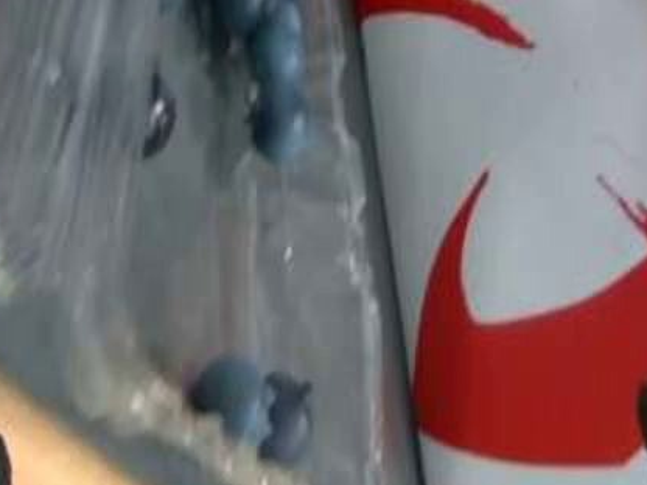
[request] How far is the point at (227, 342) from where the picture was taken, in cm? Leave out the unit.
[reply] 21.8
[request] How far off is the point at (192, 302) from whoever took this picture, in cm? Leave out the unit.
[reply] 20.5
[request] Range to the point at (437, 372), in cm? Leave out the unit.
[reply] 35.1
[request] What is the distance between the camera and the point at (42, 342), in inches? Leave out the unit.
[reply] 5.9
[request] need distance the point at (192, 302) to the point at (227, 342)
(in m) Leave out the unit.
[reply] 0.018
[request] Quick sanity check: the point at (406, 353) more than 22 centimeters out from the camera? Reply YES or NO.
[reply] YES
